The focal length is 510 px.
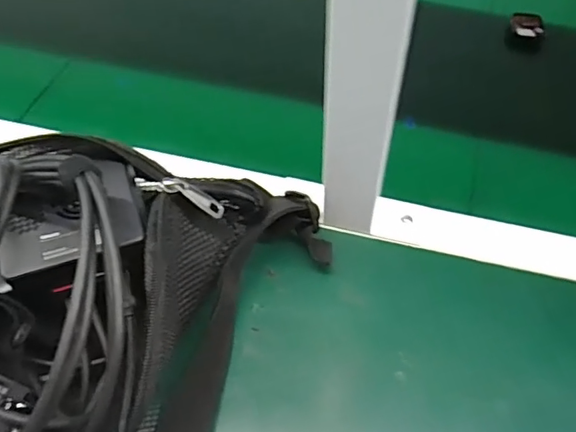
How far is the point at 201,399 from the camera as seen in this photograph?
1.051ft

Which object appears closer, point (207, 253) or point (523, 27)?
point (207, 253)

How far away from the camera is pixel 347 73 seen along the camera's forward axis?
280 mm

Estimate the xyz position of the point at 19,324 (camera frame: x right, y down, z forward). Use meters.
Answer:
(-0.141, 0.058, 0.286)

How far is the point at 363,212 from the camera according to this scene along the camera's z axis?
1.231ft

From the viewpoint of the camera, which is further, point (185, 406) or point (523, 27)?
point (523, 27)

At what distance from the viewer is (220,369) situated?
1.090 ft

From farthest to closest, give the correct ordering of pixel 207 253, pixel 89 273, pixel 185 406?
pixel 207 253 → pixel 185 406 → pixel 89 273

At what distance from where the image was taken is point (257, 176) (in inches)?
17.04

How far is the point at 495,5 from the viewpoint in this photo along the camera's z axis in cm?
100.3

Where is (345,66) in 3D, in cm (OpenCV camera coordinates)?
(3.2, -8.1, 27.7)

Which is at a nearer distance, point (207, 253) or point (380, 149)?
point (380, 149)

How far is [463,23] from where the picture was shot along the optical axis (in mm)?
584

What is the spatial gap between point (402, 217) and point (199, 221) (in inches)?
6.28

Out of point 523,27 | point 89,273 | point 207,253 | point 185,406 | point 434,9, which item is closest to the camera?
point 89,273

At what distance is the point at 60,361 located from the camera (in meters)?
0.23

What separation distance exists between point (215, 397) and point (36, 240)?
0.14m

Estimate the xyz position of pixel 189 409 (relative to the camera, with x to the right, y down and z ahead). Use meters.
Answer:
(-0.059, 0.119, 0.317)

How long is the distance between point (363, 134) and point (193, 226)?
12.9 cm

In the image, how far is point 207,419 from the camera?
31.6 cm

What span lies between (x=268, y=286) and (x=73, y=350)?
0.16m

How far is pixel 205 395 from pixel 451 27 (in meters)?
0.50

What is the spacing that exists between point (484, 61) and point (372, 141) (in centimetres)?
35.0
